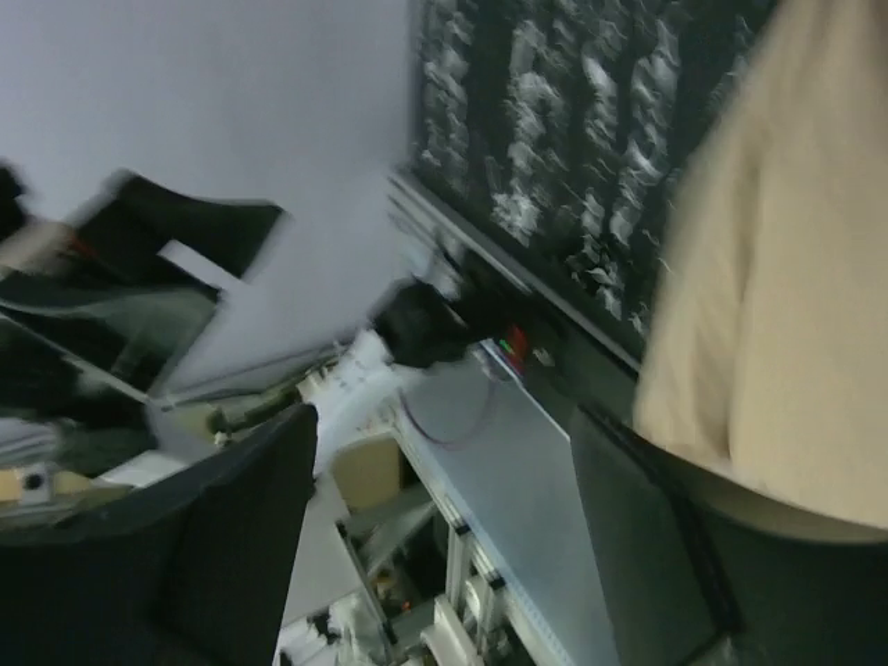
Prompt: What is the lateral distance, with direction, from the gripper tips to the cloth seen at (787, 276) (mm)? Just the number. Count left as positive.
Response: -200

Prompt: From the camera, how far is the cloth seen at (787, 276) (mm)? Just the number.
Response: 315

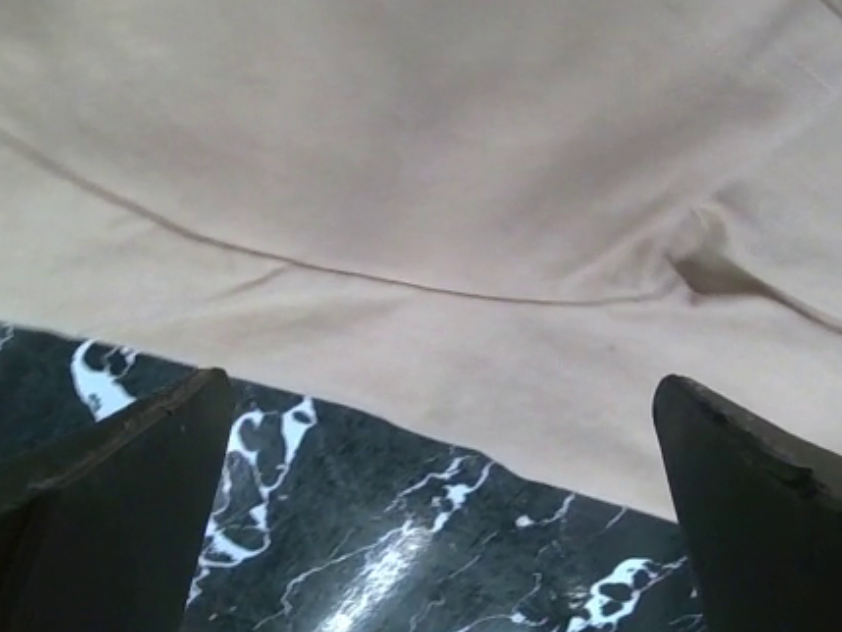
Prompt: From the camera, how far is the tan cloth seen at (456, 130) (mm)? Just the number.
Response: 209

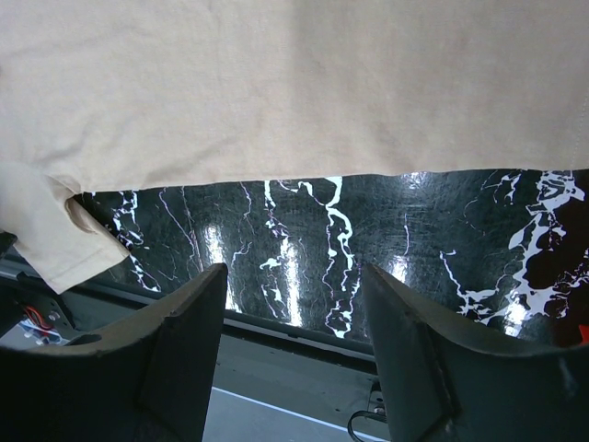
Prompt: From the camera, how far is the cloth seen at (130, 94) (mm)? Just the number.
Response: 256

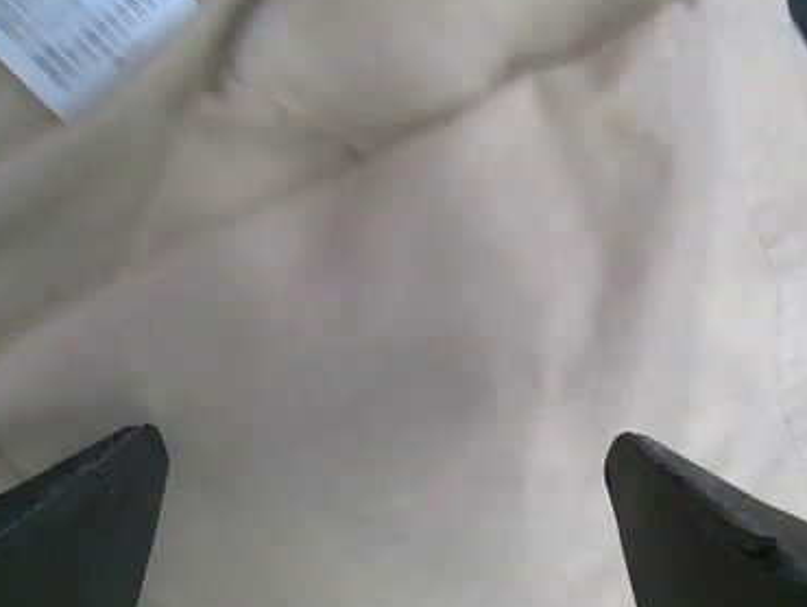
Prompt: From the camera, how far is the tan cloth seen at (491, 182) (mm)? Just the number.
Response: 172

